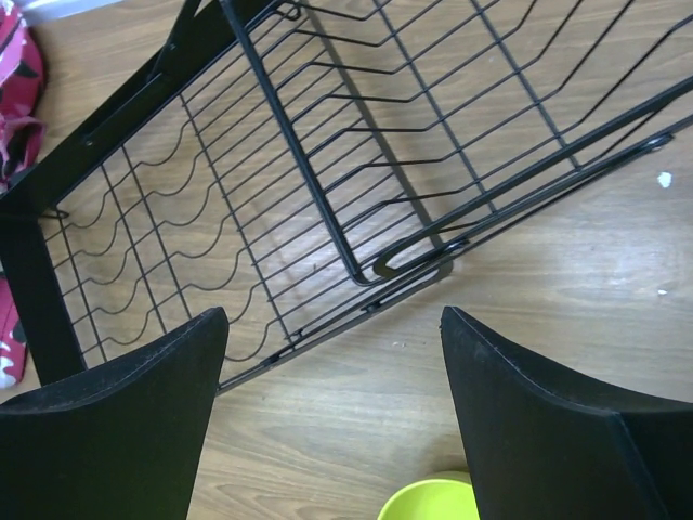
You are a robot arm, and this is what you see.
depth of the spot at (537,143) Approximately 309 millimeters.
How much is the distance from the spot at (251,315) to the spot at (321,450)? Approximately 137 millimeters.
What's the distance from my viewpoint to the spot at (321,450)? Approximately 374 millimeters.
How far from the camera would you say the spot at (251,315) is? Approximately 406 millimeters.
Tell me the distance from the viewpoint to the spot at (312,261). Approximately 381 millimeters.
What's the z-distance of the spot at (39,492) from the camera? Approximately 62 millimeters.
